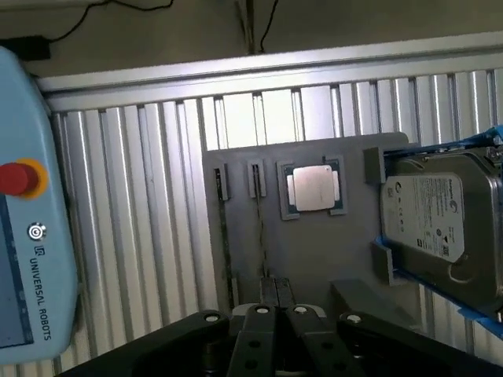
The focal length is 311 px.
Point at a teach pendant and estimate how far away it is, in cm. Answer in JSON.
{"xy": [23, 235], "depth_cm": 28.4}
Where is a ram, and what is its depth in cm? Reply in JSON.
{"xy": [261, 231], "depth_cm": 31.0}
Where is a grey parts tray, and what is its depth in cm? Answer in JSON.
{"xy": [315, 259], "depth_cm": 31.3}
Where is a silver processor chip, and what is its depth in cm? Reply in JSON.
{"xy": [313, 189], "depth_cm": 29.6}
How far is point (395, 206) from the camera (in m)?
0.273
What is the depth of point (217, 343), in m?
0.096
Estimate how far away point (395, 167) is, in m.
0.268
